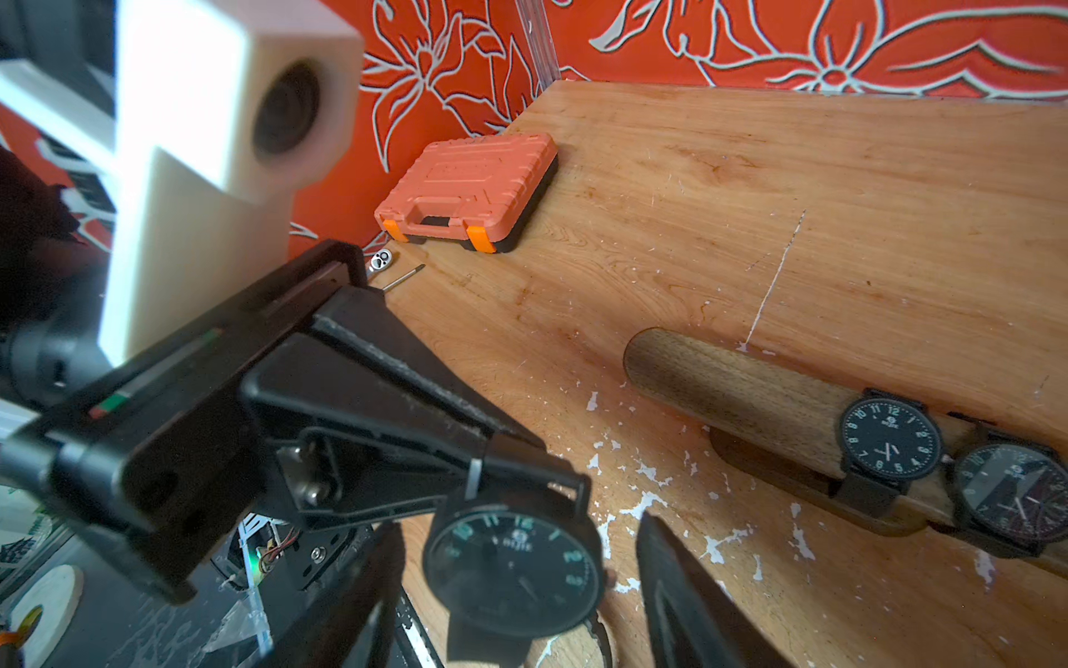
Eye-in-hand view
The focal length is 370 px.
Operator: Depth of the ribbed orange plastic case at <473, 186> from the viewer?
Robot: 551 mm
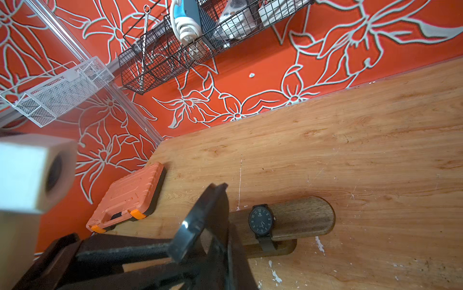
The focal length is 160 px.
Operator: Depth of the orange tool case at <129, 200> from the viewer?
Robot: 471 mm
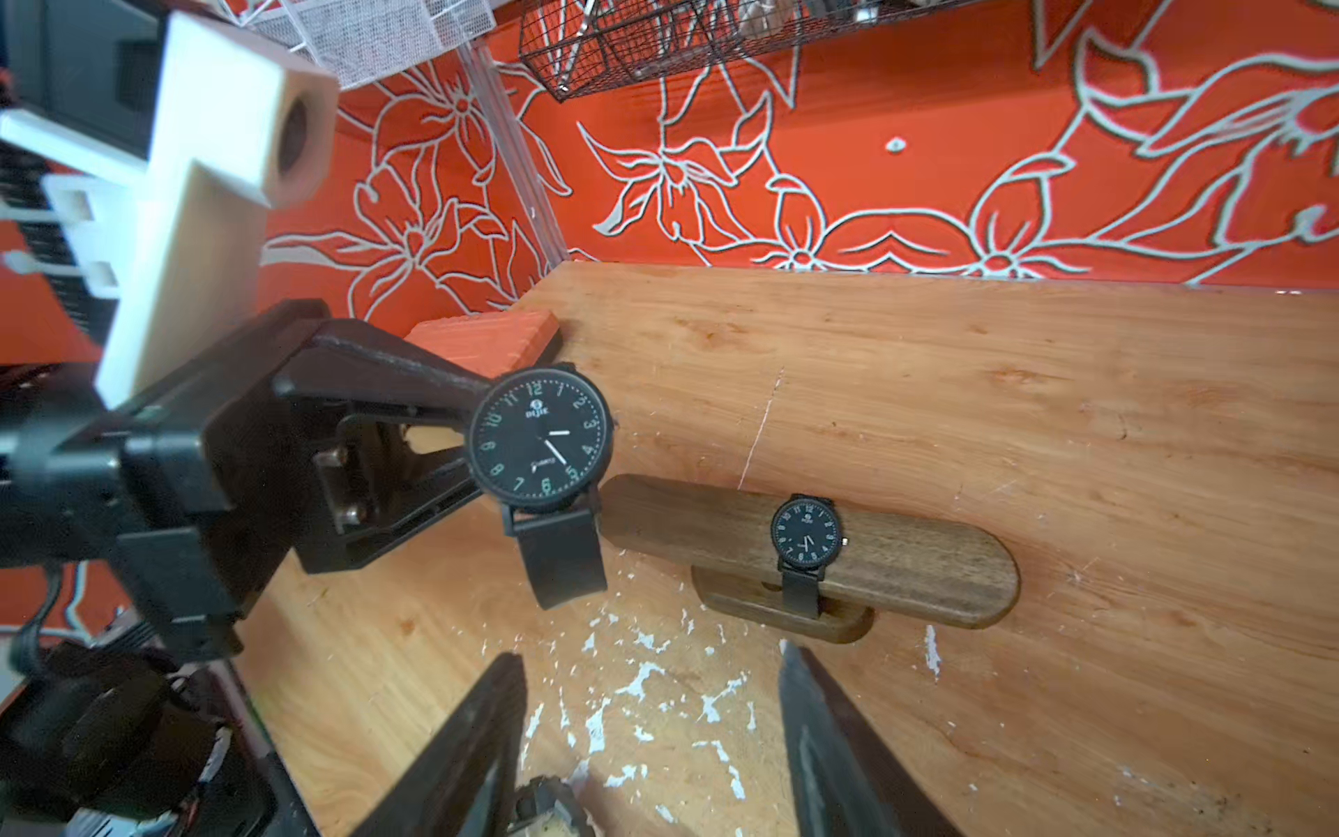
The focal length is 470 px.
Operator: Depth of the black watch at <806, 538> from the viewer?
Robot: 231 mm
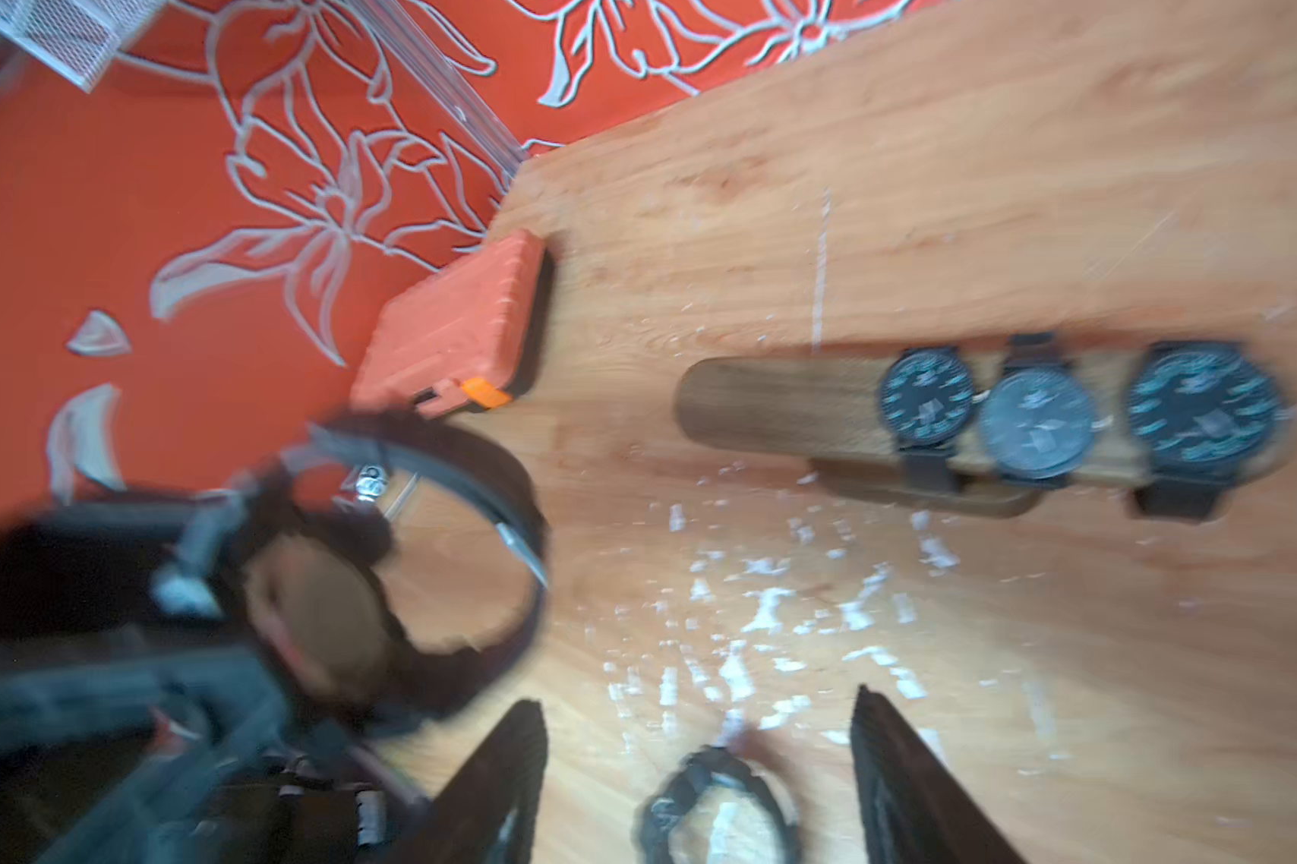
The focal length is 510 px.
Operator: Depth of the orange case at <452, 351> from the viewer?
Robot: 539 mm
